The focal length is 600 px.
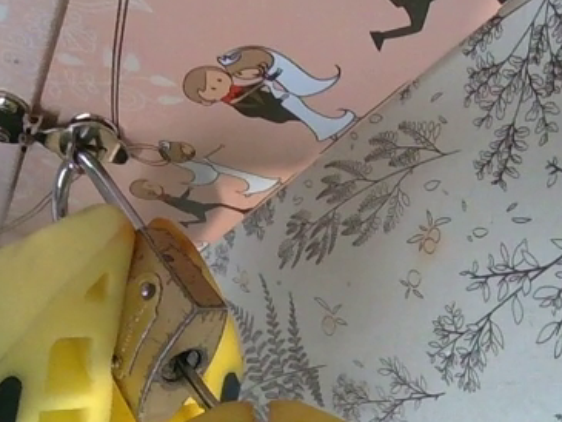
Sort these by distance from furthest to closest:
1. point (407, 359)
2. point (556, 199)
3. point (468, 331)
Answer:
point (407, 359)
point (468, 331)
point (556, 199)

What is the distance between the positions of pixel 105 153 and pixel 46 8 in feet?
0.16

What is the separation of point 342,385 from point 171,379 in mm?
128

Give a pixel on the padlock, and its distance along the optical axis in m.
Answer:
(165, 325), 0.108 m

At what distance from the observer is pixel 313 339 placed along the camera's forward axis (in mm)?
246

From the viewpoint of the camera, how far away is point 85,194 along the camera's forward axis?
18.0cm

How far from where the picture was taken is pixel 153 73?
5.58 inches

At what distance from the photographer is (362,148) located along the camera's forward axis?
0.22 meters

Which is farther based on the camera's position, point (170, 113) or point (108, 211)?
point (170, 113)

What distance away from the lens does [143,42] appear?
0.13m

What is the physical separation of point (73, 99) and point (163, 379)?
0.07 metres

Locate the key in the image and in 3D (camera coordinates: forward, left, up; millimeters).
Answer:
(196, 382), at (115, 16, -33)

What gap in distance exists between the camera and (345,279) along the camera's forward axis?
0.747ft

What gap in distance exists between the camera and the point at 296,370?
25.6 centimetres

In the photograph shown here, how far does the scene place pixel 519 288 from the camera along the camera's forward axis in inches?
6.36

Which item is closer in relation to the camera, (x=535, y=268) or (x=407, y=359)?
(x=535, y=268)

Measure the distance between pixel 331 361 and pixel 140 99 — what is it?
0.13 m

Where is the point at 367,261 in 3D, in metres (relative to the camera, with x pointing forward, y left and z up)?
(0.217, -0.031, -0.018)

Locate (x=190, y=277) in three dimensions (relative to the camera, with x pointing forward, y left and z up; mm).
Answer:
(112, 17, -12)
